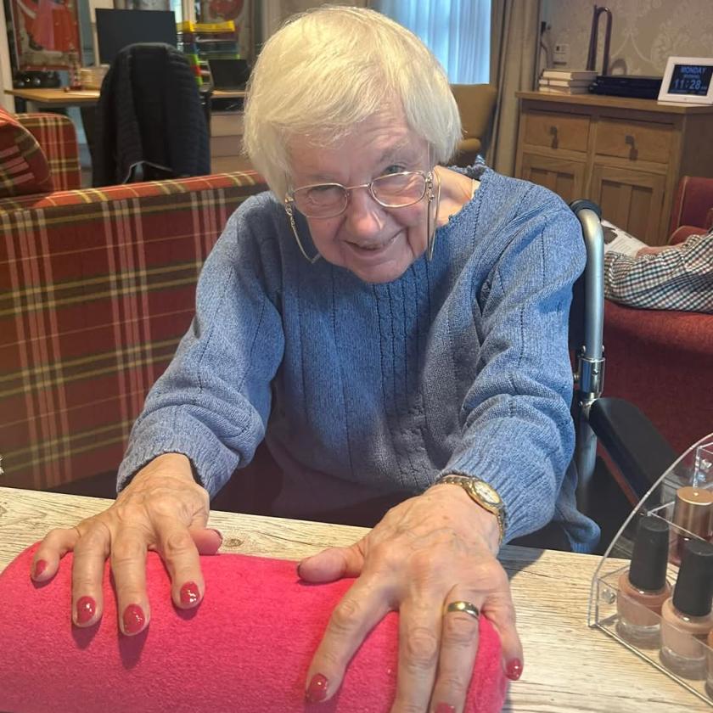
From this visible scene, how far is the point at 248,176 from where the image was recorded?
6.75ft

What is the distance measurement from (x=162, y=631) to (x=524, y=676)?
27 cm

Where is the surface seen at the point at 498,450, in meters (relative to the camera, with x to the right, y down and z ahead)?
(0.14, 0.09, 0.80)

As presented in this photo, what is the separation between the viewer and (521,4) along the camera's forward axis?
4.90 m

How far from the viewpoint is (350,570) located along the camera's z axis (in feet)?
2.07

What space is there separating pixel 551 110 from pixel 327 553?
14.1 feet

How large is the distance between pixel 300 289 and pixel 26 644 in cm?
68

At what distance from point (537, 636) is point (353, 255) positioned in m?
0.56

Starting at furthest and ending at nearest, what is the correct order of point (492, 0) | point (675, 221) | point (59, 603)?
1. point (492, 0)
2. point (675, 221)
3. point (59, 603)

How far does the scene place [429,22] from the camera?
215 inches

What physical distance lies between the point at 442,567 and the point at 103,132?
3.71 m

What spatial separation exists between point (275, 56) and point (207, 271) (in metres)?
0.32

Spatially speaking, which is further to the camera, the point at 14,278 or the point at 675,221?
the point at 675,221

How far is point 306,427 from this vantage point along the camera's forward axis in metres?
1.22

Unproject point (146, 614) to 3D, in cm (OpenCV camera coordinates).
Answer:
(-14, 18, 56)

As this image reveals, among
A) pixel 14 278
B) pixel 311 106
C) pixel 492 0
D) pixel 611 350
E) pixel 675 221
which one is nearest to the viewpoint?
pixel 311 106

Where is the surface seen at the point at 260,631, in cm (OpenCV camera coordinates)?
(-6, 18, 54)

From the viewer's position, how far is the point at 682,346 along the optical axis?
198 cm

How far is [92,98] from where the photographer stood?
446 cm

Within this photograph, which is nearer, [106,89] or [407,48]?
[407,48]

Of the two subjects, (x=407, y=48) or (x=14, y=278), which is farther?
(x=14, y=278)

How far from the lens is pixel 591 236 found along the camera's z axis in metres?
1.14

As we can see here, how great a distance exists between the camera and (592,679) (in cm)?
60
